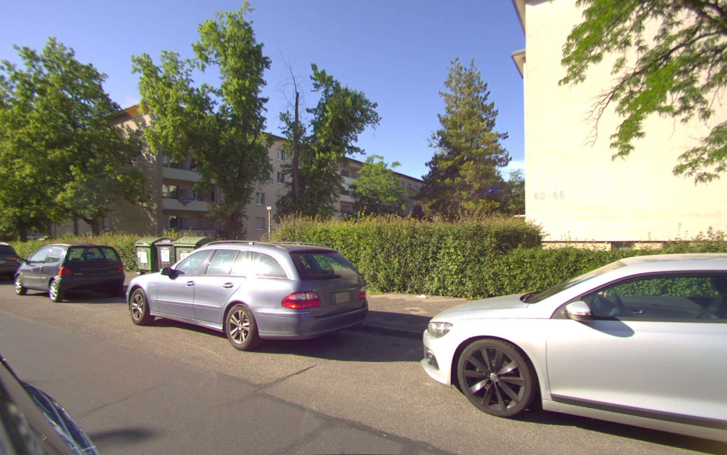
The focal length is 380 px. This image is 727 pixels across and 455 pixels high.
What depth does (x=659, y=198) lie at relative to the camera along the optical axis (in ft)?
47.4

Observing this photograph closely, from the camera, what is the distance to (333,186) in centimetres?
2855

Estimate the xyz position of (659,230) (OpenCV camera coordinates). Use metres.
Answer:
(11.51, 0.15, 14.44)

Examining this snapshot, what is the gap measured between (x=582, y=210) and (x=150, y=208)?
33168 mm

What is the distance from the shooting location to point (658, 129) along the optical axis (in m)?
14.3

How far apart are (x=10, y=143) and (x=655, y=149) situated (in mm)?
41731

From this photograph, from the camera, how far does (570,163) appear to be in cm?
1609

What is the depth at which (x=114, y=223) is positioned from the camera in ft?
121

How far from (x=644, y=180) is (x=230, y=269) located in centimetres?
1611

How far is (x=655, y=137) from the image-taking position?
14.5m

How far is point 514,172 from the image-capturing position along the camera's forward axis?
106 feet

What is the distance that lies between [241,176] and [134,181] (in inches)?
370

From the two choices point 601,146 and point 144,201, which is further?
point 144,201

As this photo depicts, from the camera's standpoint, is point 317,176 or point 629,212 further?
point 317,176

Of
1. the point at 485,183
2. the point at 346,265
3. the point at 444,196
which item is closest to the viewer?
the point at 346,265

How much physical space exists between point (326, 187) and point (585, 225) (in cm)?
1784

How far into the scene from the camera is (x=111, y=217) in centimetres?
3744

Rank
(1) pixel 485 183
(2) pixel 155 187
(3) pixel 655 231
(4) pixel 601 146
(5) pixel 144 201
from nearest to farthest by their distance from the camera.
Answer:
(3) pixel 655 231, (4) pixel 601 146, (1) pixel 485 183, (5) pixel 144 201, (2) pixel 155 187

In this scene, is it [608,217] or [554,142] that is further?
[554,142]

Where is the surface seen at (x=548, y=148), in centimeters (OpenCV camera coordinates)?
(835, -332, 1653)

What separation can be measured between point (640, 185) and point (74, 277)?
19127mm

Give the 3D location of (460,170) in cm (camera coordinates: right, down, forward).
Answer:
(718, -374, 2638)

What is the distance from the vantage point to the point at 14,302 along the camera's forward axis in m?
9.75
